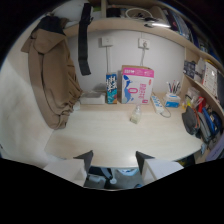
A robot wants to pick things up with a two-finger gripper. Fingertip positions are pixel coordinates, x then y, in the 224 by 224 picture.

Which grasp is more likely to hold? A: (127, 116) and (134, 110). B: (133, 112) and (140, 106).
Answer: B

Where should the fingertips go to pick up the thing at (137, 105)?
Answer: [[131, 108], [143, 109]]

